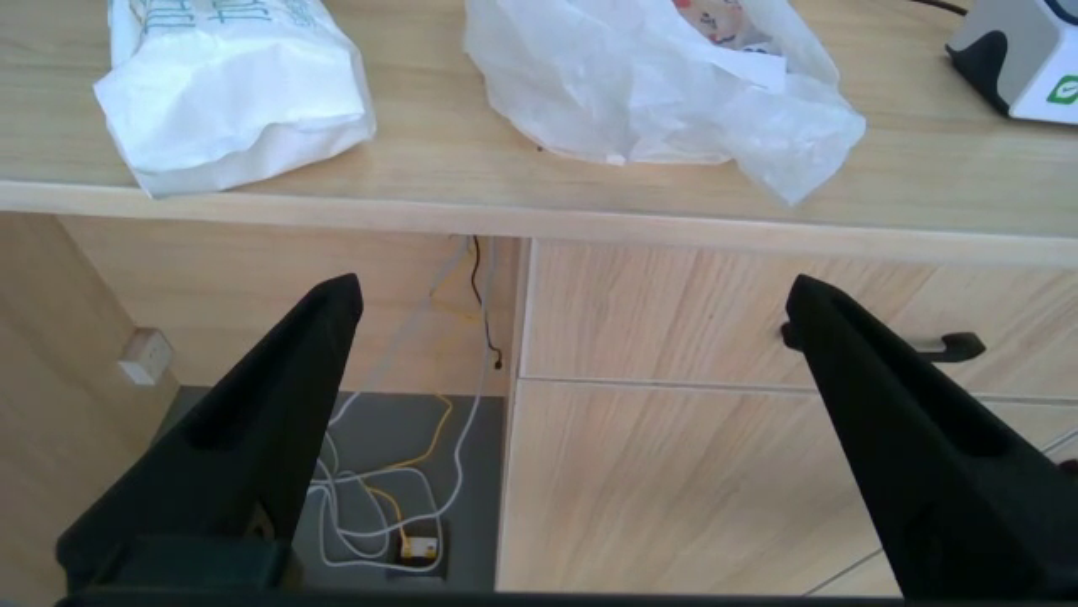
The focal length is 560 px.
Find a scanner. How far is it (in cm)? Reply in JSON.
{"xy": [1028, 61], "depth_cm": 37.1}
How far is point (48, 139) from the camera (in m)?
0.292
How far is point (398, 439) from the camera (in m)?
1.229
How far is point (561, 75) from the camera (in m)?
0.254
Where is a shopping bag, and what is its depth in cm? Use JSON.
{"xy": [656, 85], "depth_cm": 23.0}
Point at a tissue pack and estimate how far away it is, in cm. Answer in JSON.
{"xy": [236, 85], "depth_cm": 24.0}
